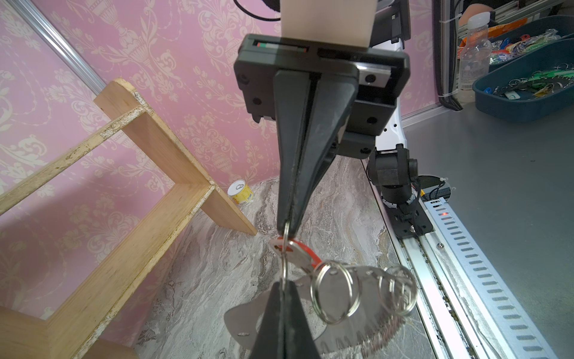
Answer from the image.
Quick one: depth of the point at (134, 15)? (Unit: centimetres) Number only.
56.0

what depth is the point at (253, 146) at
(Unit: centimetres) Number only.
79.8

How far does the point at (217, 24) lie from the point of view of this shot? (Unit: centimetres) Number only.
56.5

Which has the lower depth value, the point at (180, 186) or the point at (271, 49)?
point at (271, 49)

